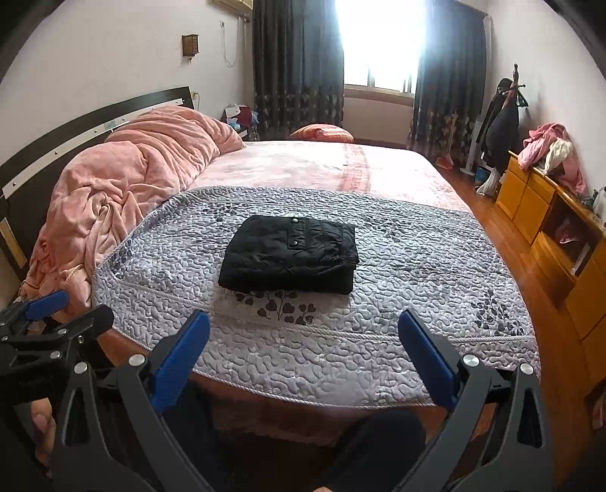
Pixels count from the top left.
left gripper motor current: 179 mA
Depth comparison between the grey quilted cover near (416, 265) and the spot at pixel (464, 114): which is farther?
The spot at pixel (464, 114).
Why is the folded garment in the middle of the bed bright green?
It isn't green, the folded garment in the middle of the bed is black.
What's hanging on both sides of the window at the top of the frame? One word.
Curtains
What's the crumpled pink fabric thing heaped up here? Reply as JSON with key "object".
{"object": "blanket"}
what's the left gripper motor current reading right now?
179 mA
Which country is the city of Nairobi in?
Nairobi is in Kenya.
